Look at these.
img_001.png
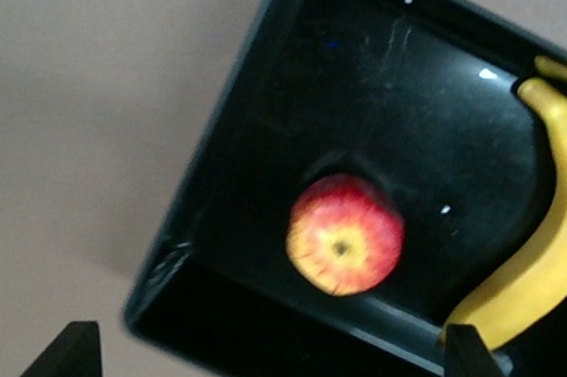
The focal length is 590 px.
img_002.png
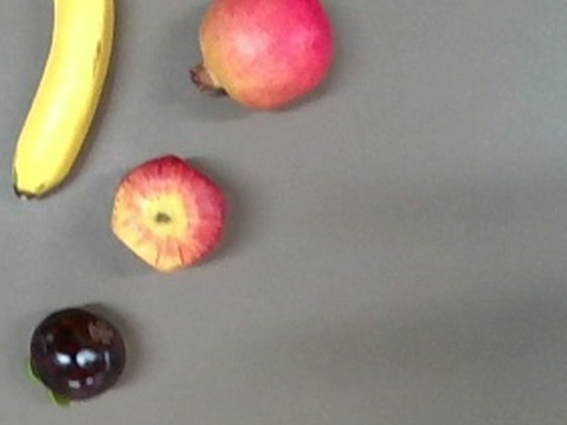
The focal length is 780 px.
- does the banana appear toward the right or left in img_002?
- Left
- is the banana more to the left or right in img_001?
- Right
